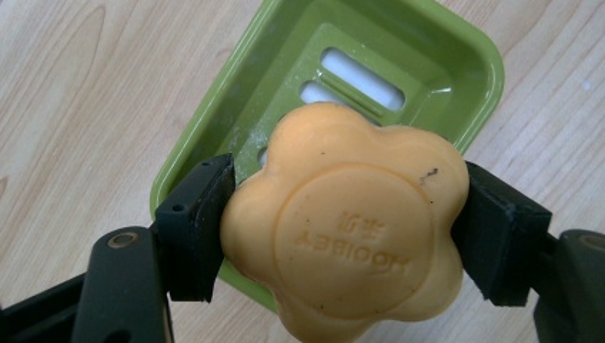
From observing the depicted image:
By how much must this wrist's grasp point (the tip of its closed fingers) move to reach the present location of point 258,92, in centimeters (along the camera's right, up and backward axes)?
(-2.8, 4.0, -1.4)

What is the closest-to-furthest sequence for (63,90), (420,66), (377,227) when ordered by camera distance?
(377,227), (420,66), (63,90)

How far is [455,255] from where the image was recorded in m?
0.071

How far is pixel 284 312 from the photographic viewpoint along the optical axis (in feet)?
0.233

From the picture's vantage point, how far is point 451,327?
0.152 m

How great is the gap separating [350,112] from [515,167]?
0.124 meters

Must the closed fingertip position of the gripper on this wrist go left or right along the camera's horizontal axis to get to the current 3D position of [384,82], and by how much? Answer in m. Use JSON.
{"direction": "right", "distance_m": 0.026}

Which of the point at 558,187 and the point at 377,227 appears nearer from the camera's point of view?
the point at 377,227

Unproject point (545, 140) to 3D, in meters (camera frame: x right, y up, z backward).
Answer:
(0.115, 0.015, -0.145)

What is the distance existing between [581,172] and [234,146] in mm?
162

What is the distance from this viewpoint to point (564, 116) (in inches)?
5.67

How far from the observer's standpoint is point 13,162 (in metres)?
0.154

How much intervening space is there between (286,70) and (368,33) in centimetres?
3.7

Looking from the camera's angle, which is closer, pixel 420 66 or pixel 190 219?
pixel 190 219

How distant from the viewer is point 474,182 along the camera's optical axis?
74mm

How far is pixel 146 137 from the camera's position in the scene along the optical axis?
151 millimetres

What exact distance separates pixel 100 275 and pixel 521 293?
82 millimetres

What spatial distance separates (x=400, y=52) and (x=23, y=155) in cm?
18.6

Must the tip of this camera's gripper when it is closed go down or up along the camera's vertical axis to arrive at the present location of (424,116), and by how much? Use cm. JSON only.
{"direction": "up", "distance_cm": 3.1}

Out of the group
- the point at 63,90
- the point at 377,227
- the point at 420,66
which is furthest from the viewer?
the point at 63,90

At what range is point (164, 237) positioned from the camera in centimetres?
6.3

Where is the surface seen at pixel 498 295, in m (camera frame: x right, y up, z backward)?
(0.041, -0.026, -0.064)

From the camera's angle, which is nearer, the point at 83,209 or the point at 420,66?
the point at 420,66

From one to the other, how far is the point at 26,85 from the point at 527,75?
24.0cm

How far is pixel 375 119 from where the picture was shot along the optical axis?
135 millimetres

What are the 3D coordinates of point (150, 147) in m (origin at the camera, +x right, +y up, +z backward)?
(-0.075, 0.012, -0.152)

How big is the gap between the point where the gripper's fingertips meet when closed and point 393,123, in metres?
0.047
